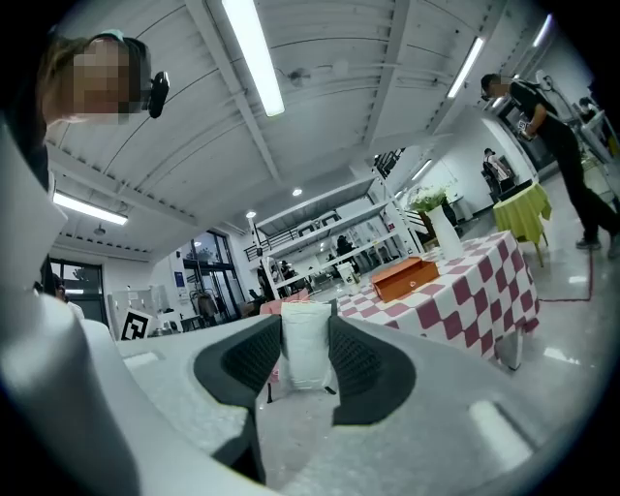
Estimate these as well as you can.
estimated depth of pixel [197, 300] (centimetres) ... 386
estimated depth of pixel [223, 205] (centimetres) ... 264
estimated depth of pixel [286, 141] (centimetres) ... 199
